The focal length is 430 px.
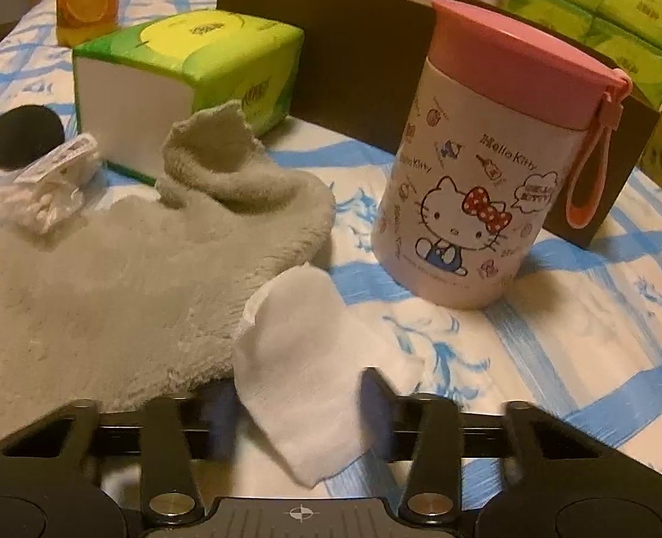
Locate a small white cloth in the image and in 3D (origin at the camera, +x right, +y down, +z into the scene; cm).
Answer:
[302,371], at (-0.9, 3.4, 14.5)

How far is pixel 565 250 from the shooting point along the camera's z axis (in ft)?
0.92

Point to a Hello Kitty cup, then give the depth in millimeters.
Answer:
[485,171], 174 millimeters

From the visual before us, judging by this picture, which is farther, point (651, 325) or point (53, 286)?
point (651, 325)

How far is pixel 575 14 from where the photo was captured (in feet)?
1.52

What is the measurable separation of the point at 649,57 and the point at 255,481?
62.5cm

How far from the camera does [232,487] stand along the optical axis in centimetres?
13.6

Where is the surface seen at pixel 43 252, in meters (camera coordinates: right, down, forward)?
(-0.142, -0.008, 0.185)

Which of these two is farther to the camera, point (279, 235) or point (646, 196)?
point (646, 196)

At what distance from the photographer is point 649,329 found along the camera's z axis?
240 mm

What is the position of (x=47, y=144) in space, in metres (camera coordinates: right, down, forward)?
(-0.196, -0.088, 0.252)

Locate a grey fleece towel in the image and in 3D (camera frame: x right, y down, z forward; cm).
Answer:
(113, 289), at (-8.7, 0.8, 16.3)

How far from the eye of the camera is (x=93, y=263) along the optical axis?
0.18m

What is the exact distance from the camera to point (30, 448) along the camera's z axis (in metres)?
0.07

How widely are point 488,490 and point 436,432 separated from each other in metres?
0.09

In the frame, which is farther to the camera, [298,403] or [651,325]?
[651,325]

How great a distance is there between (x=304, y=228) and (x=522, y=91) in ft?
0.35

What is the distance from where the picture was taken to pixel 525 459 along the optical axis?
6.7cm

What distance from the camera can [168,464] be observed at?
0.07 meters

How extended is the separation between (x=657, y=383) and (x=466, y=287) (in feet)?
0.47
